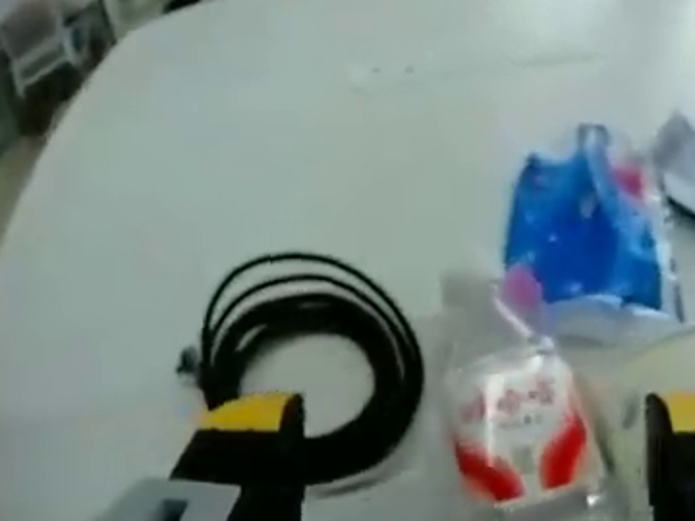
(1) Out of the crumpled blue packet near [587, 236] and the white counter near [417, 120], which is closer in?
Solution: The crumpled blue packet.
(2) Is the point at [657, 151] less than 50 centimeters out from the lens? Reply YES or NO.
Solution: YES.
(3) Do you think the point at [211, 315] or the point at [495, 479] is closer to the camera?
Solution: The point at [495, 479].
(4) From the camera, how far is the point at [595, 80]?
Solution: 32.5 centimeters.
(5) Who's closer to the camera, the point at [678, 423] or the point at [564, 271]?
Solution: The point at [678, 423].
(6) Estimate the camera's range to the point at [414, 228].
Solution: 24.9 centimeters.
